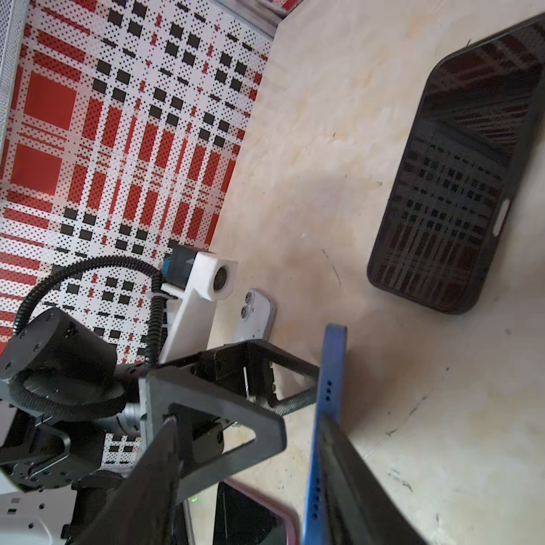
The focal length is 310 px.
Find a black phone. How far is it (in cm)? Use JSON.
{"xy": [488, 89], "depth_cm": 17.2}
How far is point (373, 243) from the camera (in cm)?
23.7
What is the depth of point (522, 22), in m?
0.163
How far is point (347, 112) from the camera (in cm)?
30.7
